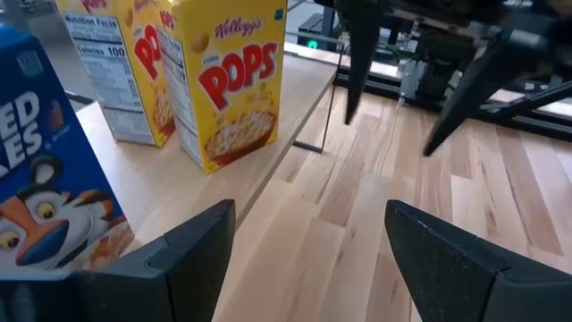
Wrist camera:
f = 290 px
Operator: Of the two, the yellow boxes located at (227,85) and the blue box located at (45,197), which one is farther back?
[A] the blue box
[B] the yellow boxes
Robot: B
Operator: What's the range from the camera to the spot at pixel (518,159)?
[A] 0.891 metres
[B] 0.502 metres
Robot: B
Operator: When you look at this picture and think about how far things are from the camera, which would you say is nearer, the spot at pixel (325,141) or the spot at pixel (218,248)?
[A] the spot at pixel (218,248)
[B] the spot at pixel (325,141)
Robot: A
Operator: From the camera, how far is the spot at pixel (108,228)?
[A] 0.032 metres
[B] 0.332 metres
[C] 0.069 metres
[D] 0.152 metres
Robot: D
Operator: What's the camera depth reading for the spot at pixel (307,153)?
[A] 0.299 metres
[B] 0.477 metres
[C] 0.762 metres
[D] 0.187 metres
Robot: B
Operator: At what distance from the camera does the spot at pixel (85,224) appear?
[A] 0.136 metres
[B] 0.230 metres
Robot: A
